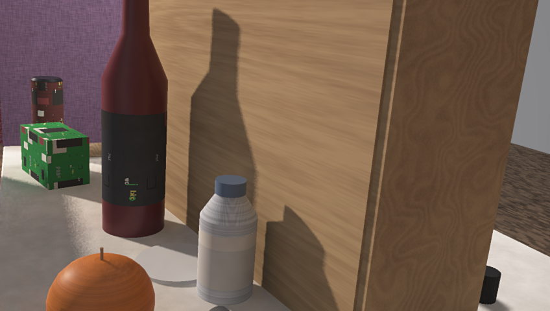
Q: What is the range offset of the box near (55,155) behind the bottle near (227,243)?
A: 27.4 cm.
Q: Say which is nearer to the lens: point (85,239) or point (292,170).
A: Point (292,170).
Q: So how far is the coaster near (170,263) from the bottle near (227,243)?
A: 11.2 cm.
